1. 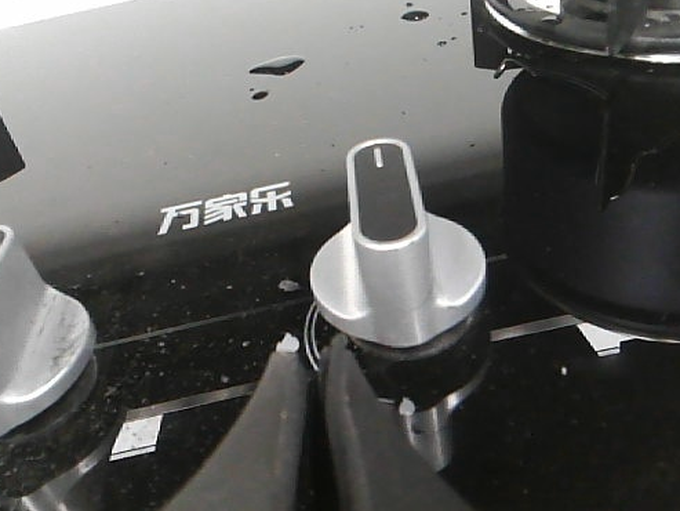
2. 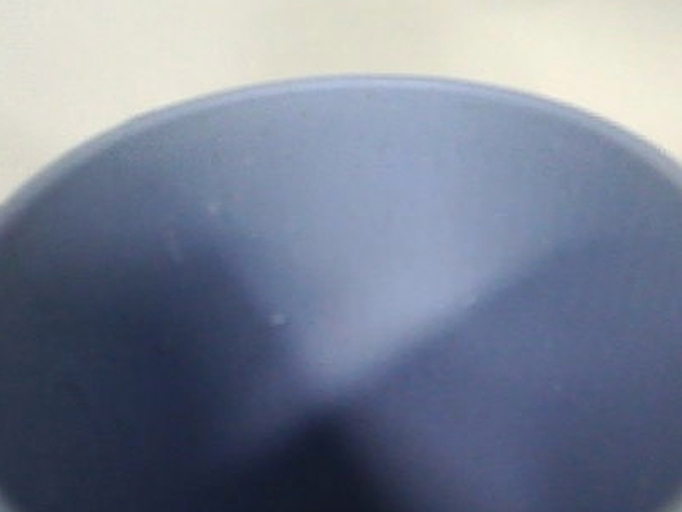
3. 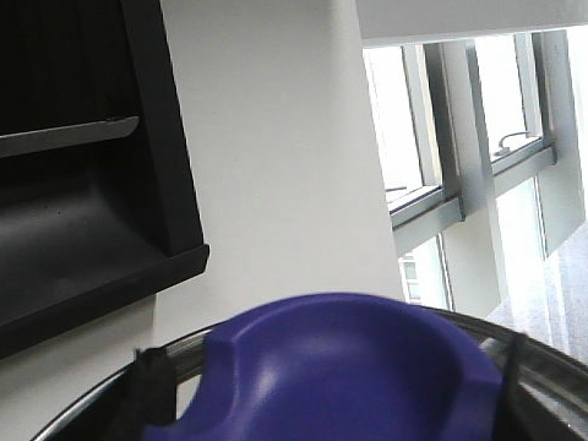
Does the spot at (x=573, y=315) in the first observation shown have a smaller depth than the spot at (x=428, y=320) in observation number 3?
no
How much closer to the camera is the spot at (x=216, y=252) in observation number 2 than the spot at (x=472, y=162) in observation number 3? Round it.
1.44 metres
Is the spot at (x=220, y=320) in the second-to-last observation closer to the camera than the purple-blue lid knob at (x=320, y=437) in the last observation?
no
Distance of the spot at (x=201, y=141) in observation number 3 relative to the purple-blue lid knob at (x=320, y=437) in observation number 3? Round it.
0.48 metres
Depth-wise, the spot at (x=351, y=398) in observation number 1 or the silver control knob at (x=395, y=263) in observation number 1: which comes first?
the spot at (x=351, y=398) in observation number 1
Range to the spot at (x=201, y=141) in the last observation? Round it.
0.56 metres
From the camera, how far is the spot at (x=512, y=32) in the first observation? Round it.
0.30 metres
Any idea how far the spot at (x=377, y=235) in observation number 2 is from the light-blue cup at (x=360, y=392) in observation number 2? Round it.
0.03 metres
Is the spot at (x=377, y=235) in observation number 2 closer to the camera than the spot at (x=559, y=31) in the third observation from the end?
yes
